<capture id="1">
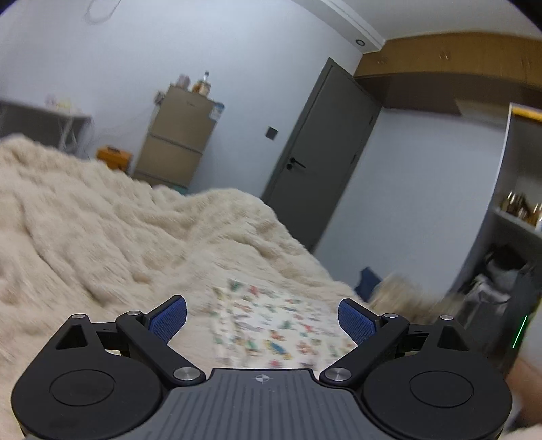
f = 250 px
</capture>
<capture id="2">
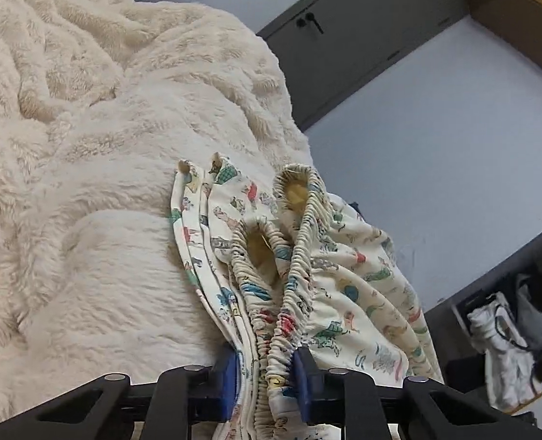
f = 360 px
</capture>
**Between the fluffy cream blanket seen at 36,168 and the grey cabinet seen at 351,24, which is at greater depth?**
the grey cabinet

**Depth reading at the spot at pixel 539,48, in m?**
around 1.60 m

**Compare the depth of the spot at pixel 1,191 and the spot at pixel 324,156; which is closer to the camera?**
the spot at pixel 1,191

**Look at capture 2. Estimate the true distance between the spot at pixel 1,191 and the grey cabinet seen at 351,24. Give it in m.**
around 2.30 m

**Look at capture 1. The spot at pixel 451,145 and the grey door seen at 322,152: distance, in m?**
around 1.24 m

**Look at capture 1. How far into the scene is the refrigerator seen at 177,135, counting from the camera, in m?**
around 1.44 m

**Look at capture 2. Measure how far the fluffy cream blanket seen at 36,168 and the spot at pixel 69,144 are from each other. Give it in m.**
around 0.03 m

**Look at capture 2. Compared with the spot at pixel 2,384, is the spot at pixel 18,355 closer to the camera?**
no

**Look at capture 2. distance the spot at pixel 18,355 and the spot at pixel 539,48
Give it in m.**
around 2.58 m

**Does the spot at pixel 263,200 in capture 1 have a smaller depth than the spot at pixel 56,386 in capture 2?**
no

